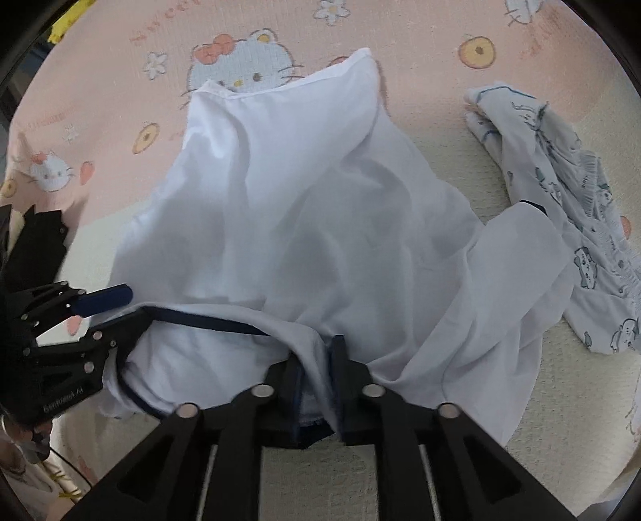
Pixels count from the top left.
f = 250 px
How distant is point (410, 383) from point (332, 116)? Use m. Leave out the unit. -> 0.225
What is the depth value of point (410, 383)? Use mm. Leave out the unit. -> 104
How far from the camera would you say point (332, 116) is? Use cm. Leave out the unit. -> 19.7
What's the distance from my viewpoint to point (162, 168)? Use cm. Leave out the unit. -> 23.7
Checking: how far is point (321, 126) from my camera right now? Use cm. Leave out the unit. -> 19.5
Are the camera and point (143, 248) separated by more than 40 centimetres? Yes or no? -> No
